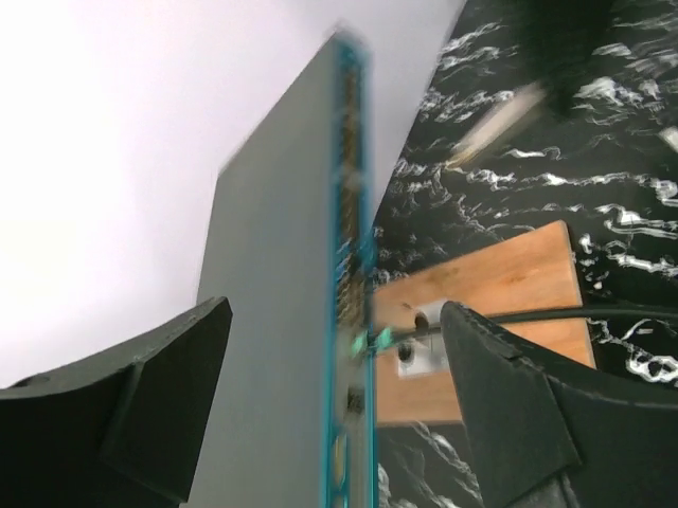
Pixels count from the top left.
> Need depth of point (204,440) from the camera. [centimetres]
38.0 cm
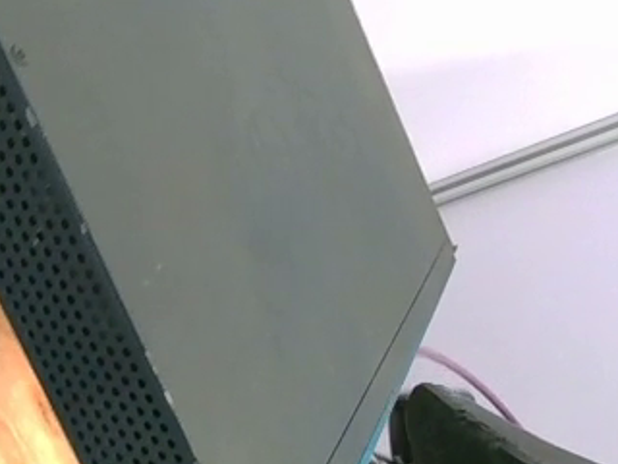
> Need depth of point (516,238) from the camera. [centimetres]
107.9 cm
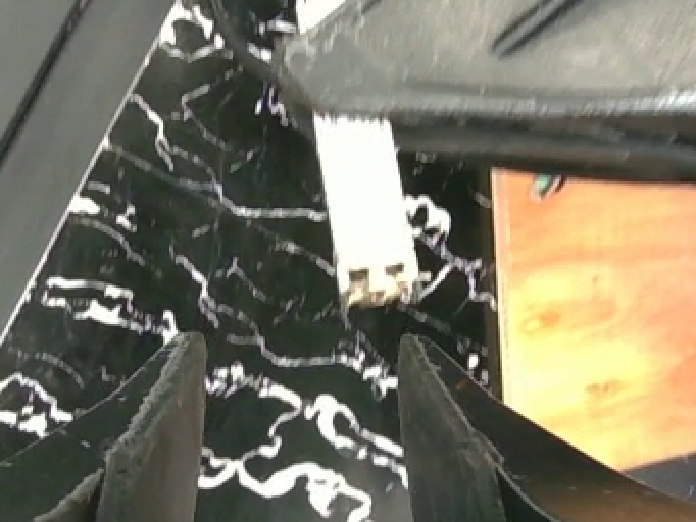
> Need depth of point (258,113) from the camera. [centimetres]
43.8 cm
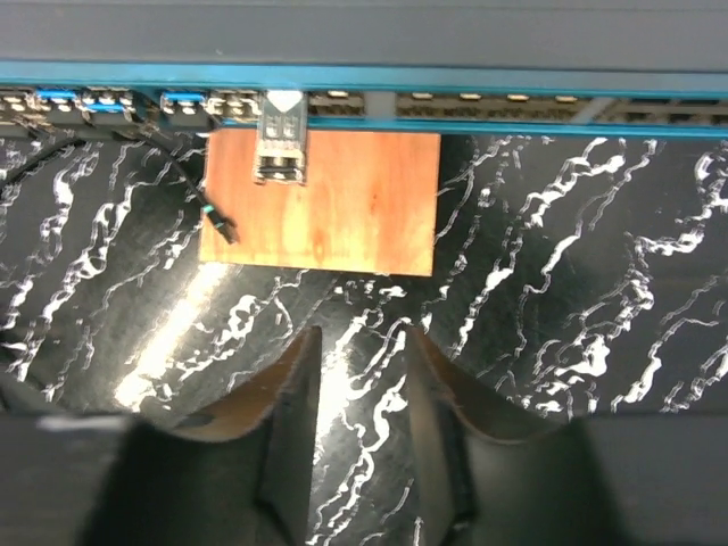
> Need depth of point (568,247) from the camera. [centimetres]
43.6 cm
